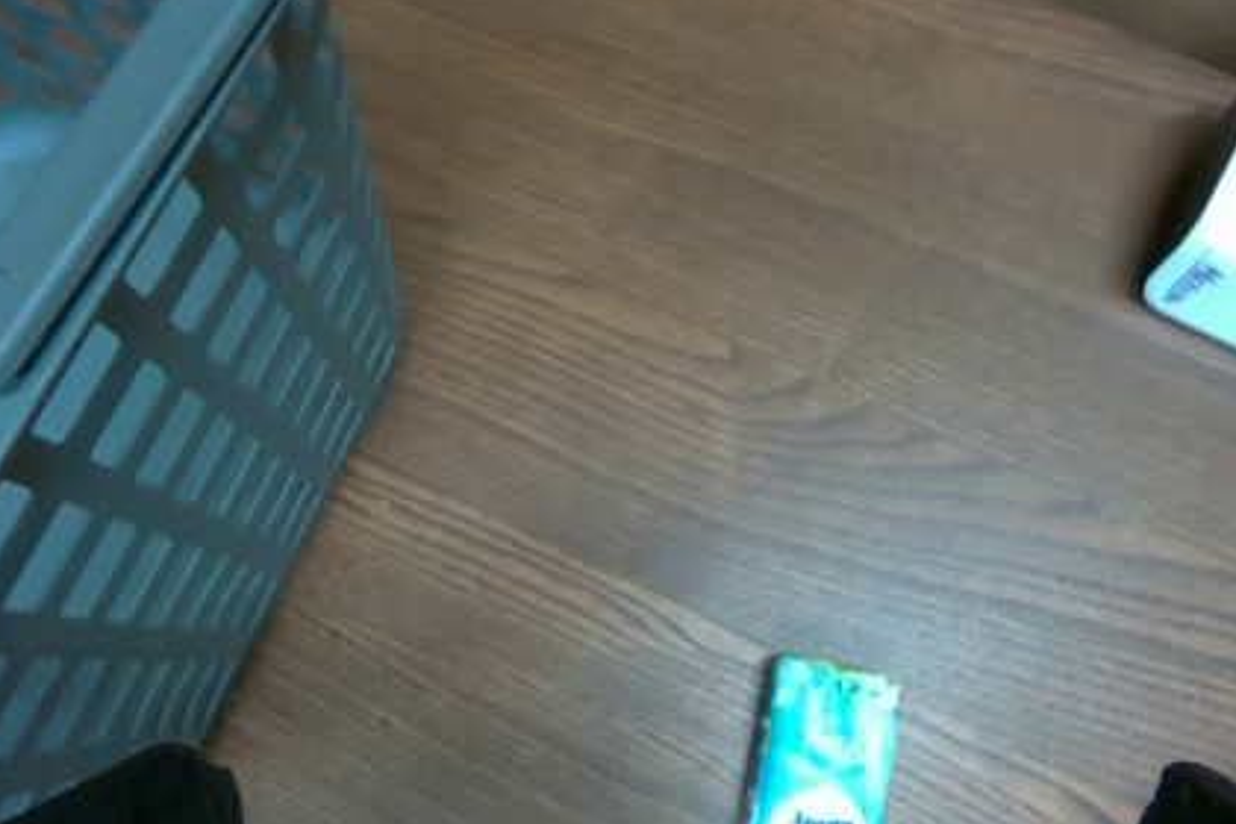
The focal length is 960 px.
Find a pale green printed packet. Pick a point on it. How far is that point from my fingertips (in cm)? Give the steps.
Where the fingertips would meet: pixel (670, 807), depth ≈ 9.5 cm
Pale green printed packet: pixel (831, 728), depth ≈ 38.7 cm
Forward = object depth - fingertip depth = 38.7 - 9.5 = 29.2 cm
Right of the fingertips ≈ 6.2 cm
Down from the fingertips ≈ 7.1 cm
Straight-line distance = √(forward² + right² + down²) = √(29.2² + 6.2² + 7.1²) = 30.7 cm
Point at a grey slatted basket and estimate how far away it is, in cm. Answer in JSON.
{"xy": [72, 301], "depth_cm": 16.2}
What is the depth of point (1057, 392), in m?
0.457
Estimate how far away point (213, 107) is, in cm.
17.1
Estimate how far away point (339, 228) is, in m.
0.291
